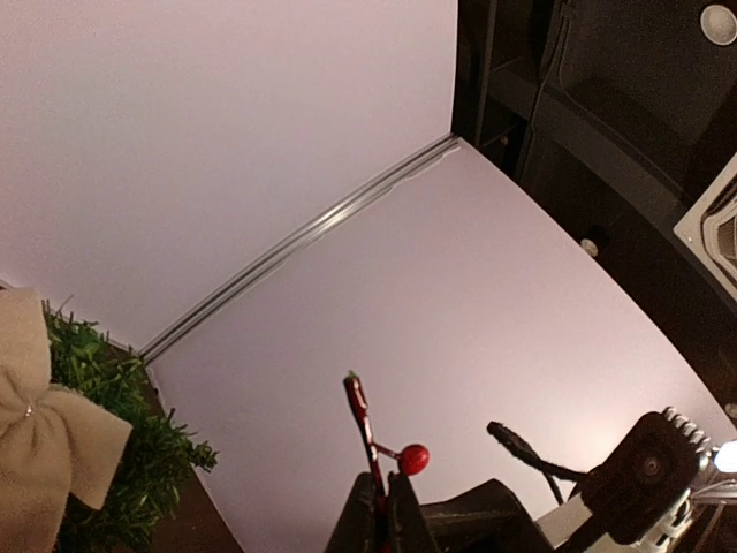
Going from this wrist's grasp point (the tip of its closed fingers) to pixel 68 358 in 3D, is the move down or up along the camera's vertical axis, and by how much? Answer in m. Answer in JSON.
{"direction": "up", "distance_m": 0.023}

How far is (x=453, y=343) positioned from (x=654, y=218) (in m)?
2.089

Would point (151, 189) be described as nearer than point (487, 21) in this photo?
Yes

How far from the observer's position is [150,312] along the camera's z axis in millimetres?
726

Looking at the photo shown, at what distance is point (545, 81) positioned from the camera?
2.187 m

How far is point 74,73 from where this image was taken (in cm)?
32.5

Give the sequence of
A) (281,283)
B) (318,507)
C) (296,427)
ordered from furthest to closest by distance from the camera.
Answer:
(281,283) → (296,427) → (318,507)

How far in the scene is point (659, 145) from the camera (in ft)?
6.294

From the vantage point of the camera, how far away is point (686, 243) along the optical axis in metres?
1.731

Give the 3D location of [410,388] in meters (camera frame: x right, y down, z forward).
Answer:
(0.063, 0.193, 0.731)

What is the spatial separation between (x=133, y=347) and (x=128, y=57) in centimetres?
62.5

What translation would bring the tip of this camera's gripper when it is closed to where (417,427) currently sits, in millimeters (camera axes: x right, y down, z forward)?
(73, 209, 604)

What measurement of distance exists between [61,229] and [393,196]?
719 mm

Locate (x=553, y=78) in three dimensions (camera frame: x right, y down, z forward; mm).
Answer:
(1177, -1410, 2164)

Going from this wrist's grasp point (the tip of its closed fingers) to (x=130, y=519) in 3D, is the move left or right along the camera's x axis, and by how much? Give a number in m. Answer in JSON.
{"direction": "left", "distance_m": 0.115}

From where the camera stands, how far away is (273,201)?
0.755 m

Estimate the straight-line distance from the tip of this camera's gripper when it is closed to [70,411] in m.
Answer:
0.120

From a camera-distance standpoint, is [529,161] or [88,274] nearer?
[88,274]

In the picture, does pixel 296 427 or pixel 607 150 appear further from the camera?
pixel 607 150

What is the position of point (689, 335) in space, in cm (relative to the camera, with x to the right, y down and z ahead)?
(216.4, 32.6, 208.9)

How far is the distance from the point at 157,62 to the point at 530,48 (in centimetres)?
271.1

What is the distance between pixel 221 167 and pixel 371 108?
32.5 cm

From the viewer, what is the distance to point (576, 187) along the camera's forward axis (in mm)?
2612

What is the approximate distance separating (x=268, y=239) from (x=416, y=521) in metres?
0.816

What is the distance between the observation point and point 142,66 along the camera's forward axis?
1.272 feet

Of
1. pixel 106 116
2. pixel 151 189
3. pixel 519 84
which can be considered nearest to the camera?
pixel 106 116

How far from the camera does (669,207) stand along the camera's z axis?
6.104 ft
